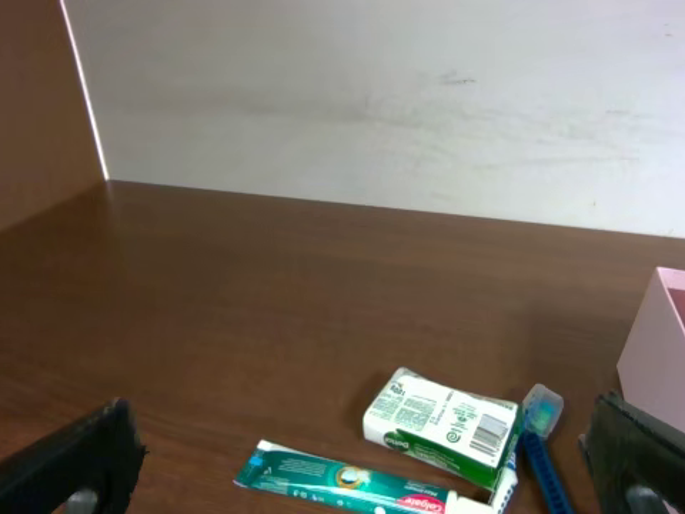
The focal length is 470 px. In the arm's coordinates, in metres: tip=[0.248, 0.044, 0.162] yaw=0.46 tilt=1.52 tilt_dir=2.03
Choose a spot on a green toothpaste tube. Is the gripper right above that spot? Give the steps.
Green toothpaste tube: at (284, 471)
Spot straight below the gripper: below the image
Gap right in the image ≈ -0.042 m
Gap up in the image ≈ 0.108 m
Image right, in the arm's axes = (cos(yaw), sin(yaw)) = (cos(0.46), sin(0.46)) = (0.896, 0.444)
Image up, in the arm's axes = (-sin(yaw), cos(yaw)) = (-0.444, 0.896)
Move = gap right × image right + gap up × image up = -0.042 × (0.896, 0.444) + 0.108 × (-0.444, 0.896) = (-0.086, 0.078) m
Goal = tip + move = (0.248, 0.044) + (-0.086, 0.078) = (0.162, 0.122) m
Length of the move = √((-0.086)² + 0.078²) = 0.116 m
Lined up (within 0.02 m)? 0.116 ≥ 0.02, so no
